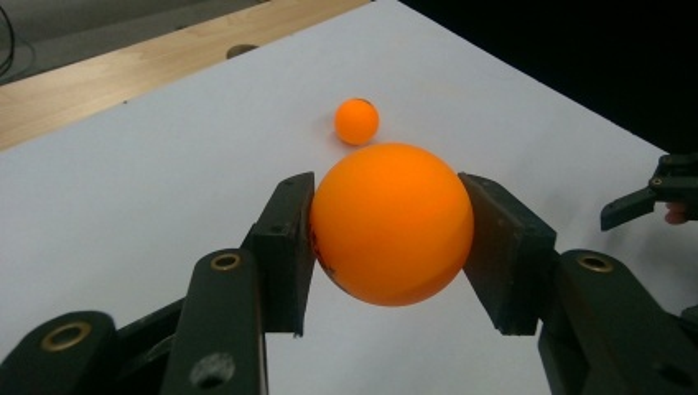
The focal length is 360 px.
quick q: pixel 148,287 farther from cam than pixel 438,142? Answer yes or no.
no
What's the camera's distance to pixel 41,278? (in cm) Just the number.
21.7
Find the distance between pixel 474,94 and the camera. (in cm) Just the number.
41.5
Say the depth of pixel 320,153. (in cm) Just the number.
31.6
Estimate how far from the lens pixel 280,73 is. (in cm) Just the number.
37.4
How far is pixel 41,278 from pixel 474,94? (in cm) Just the number.
42.4
